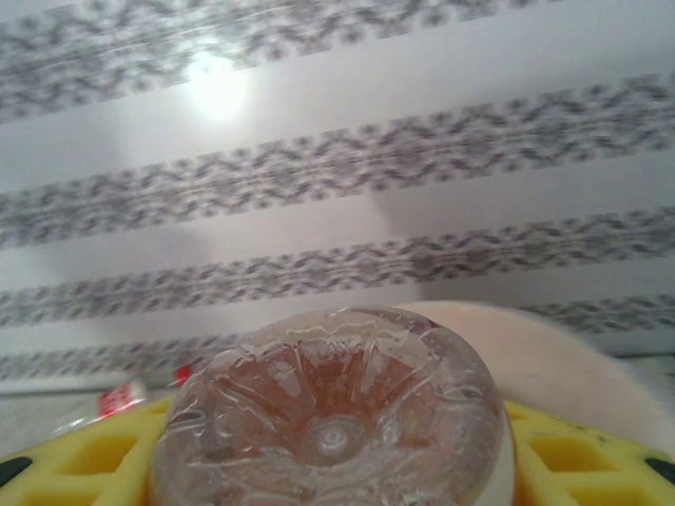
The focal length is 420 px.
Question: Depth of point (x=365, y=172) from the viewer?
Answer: ~38.5 centimetres

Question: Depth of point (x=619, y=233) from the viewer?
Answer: ~41.5 centimetres

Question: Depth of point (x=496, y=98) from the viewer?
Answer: ~33.0 centimetres

